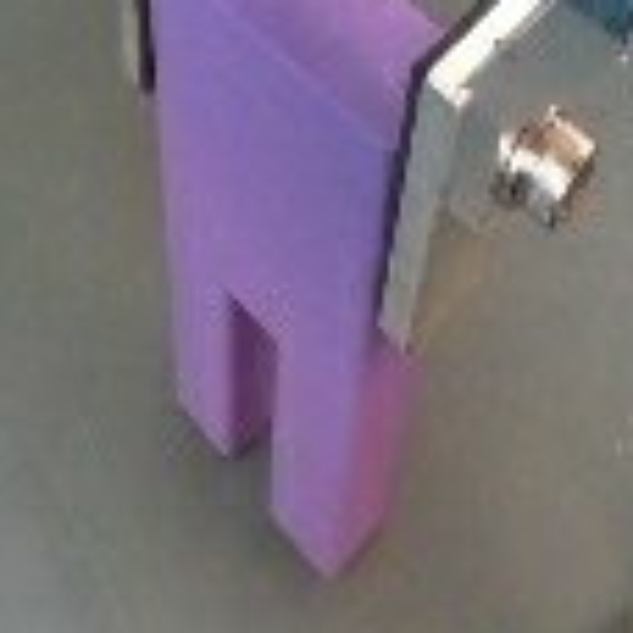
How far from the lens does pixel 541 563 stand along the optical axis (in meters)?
0.20

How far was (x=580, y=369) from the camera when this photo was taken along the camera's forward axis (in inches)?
8.90

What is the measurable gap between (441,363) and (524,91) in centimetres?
12.0

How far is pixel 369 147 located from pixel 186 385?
3.67 inches

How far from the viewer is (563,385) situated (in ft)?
0.73

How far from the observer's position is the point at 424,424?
216 millimetres

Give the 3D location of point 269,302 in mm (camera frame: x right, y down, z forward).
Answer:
(-9, -2, 165)

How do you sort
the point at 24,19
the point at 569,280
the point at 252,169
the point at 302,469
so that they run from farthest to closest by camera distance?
1. the point at 24,19
2. the point at 569,280
3. the point at 302,469
4. the point at 252,169

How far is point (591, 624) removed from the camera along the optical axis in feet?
0.64

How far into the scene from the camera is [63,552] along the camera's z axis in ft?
0.64

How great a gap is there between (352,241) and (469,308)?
4.21 inches

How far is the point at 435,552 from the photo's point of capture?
20.0 centimetres

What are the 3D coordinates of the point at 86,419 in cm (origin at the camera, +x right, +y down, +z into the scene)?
(-5.7, 1.9, 21.1)

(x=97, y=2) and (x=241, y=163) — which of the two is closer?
(x=241, y=163)

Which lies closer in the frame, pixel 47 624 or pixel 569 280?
pixel 47 624

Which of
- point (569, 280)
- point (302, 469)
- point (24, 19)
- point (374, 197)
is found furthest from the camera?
point (24, 19)

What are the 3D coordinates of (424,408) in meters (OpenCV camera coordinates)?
(0.026, 0.017, 0.218)

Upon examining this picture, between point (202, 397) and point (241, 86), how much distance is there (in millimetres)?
75

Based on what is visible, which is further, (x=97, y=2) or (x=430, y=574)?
(x=97, y=2)

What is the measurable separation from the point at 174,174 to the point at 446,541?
88mm

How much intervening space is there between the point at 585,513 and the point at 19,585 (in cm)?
13.0

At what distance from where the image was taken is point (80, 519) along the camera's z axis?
198 mm

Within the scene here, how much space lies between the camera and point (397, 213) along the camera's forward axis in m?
0.13
